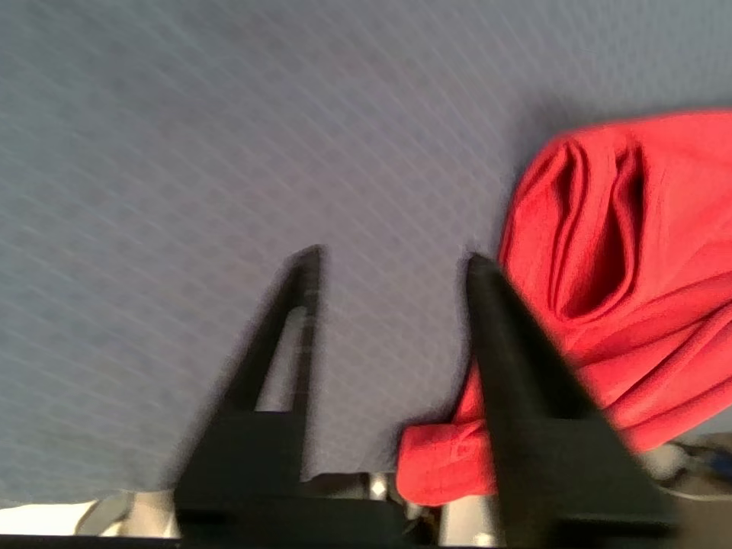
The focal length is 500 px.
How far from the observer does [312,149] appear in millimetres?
177

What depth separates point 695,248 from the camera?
0.720 feet

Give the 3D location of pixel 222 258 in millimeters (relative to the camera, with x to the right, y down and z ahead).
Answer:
(-51, -5, 176)

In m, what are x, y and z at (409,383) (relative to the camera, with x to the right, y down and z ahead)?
(0.018, 0.046, 0.211)

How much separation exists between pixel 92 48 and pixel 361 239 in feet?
0.34

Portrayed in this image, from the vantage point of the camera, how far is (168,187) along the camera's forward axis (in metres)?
0.17

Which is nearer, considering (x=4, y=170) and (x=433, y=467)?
(x=4, y=170)

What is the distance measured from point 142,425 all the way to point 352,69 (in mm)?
147

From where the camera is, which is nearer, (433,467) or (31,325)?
(31,325)

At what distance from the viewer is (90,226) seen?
16.3 cm

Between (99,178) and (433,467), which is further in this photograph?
(433,467)

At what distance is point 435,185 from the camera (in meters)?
0.19

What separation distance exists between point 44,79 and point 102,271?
6.1 cm

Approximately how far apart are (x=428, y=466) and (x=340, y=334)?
3.18 inches

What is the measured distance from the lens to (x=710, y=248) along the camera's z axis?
0.779ft

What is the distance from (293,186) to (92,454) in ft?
0.40

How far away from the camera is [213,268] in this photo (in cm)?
17.6

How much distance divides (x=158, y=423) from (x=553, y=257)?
164 mm

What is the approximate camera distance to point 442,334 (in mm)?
205

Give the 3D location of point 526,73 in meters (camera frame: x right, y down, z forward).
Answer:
(0.063, -0.079, 0.198)

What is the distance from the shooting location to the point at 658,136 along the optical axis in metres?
0.20
